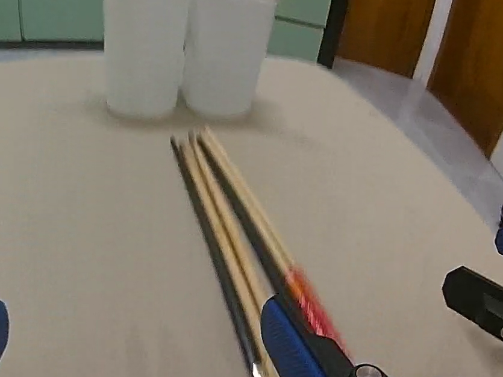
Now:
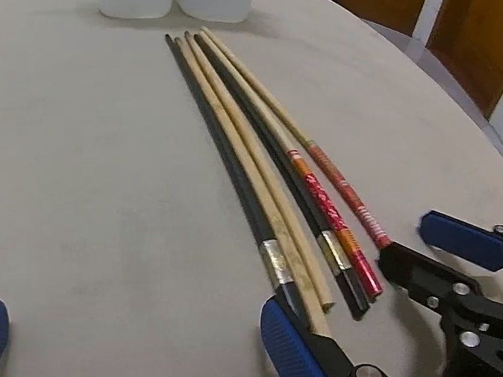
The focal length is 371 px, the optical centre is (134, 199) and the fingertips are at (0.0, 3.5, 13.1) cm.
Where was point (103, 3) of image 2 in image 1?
[110, 97]
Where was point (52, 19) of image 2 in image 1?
[61, 115]
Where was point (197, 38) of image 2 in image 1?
[201, 143]
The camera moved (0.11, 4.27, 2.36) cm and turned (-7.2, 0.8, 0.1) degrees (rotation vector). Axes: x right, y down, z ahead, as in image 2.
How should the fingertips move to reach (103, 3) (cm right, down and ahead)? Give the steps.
In image 1: (110, 97)
Lens distortion: too large to triangulate
Depth by eye ≈ 29.1 cm
Right of the camera ≈ -2.6 cm
Down from the camera ≈ -17.2 cm
From the fingertips = (right, down, depth) - fingertips = (-2.6, -17.2, 29.1) - (0.0, 3.5, 13.1) = (-2.6, -20.7, 16.0) cm
Would closing now pinch that exact spot? no
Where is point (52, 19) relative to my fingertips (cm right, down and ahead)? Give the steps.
In image 1: (61, 115)
Lens distortion: too large to triangulate
Depth by eye ≈ 29.1 cm
Right of the camera ≈ -7.1 cm
Down from the camera ≈ -15.7 cm
From the fingertips = (right, down, depth) - fingertips = (-7.1, -15.7, 29.1) - (0.0, 3.5, 13.1) = (-7.1, -19.2, 16.0) cm
Would closing now pinch that exact spot? no
